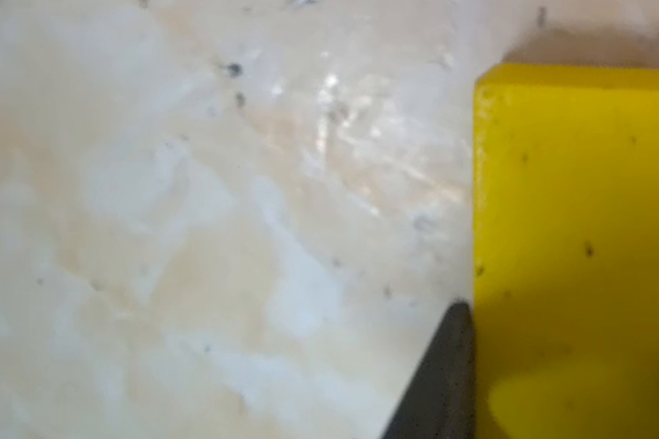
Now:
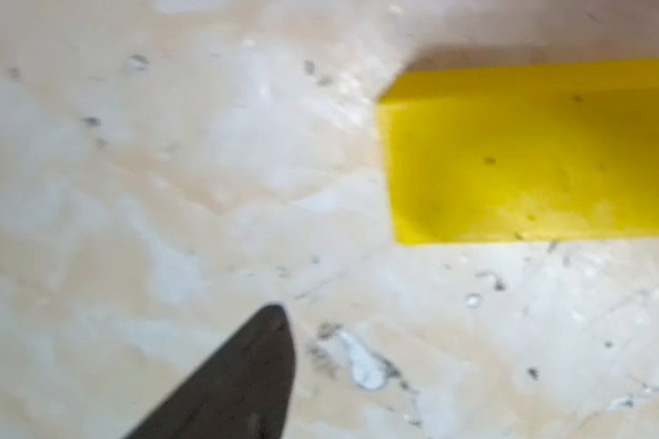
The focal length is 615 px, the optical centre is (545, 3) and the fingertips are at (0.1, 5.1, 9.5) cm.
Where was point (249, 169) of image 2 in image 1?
[437, 152]
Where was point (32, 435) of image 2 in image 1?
out of view
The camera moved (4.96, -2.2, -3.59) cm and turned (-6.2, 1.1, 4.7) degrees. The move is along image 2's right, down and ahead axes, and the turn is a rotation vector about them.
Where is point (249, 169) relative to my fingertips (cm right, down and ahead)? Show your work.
In image 1: (437, 152)
Lens distortion: small
With the camera's turn undone = (437, 152) rotated by (6.2, -1.1, -4.7) degrees = (437, 92)
Shift in x = 437 − 249 = 188 px
Pixels from centre = 437 − 545 = -108 px
Depth = (focal length × move right − pixels from centre × move ahead) / shift = (615 × 4.96 − (-108) × (-3.59)) / 188 = (3050.4 − 387.72) / 188 = 2662.68 / 188 = 14.2 cm
Right of the camera ≈ -6.8 cm
Down from the camera ≈ 3.6 cm
From the fingertips = (right, down, depth) − fingertips = (-6.8, 3.6, 14.2) − (0.1, 5.1, 9.5) = (-6.9, -1.5, 4.7) cm
If I closed now, would that point be between the fingertips? no
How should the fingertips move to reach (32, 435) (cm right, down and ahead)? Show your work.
In image 1: out of view, so can't triangulate
Depth ≈ 15.8 cm
Right of the camera ≈ -13.3 cm
Down from the camera ≈ 10.4 cm
From the fingertips = (right, down, depth) − fingertips = (-13.3, 10.4, 15.8) − (0.1, 5.1, 9.5) = (-13.4, 5.3, 6.3) cm
If I closed now, would that point be between the fingertips? no
